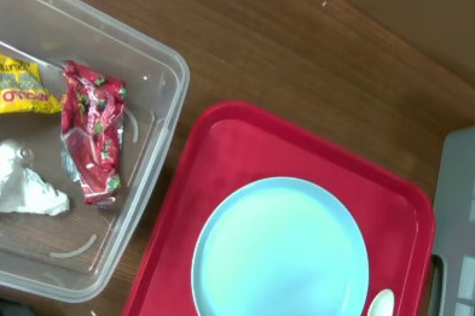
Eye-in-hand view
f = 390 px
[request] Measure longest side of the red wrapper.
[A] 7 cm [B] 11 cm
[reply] [B] 11 cm
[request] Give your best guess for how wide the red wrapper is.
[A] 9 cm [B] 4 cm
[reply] [B] 4 cm
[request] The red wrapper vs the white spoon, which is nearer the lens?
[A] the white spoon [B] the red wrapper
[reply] [B] the red wrapper
